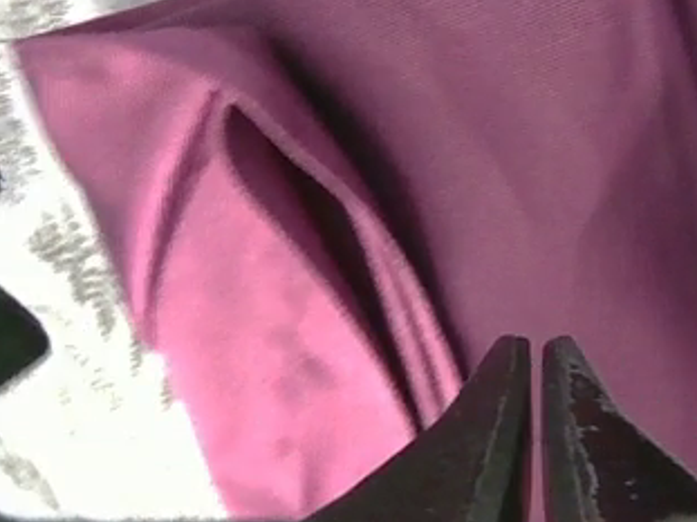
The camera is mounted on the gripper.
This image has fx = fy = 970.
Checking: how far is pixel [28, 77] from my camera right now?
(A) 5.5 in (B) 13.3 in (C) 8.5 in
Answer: (C) 8.5 in
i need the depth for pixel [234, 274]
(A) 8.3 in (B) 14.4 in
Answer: (A) 8.3 in
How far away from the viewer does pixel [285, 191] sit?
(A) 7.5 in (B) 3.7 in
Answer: (A) 7.5 in
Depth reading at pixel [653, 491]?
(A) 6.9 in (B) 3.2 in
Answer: (B) 3.2 in
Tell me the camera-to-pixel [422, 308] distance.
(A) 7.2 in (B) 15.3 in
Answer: (A) 7.2 in
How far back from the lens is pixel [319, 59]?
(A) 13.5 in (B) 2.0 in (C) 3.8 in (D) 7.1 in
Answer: (D) 7.1 in
